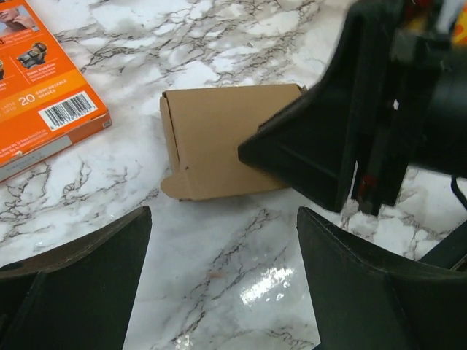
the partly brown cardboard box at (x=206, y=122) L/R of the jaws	Left.
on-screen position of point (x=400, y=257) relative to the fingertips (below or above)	Below.
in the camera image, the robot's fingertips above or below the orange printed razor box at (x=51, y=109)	Below.
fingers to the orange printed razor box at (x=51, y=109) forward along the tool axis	8.8 cm.
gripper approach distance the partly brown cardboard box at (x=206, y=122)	8.7 cm.
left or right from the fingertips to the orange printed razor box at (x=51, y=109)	Left.
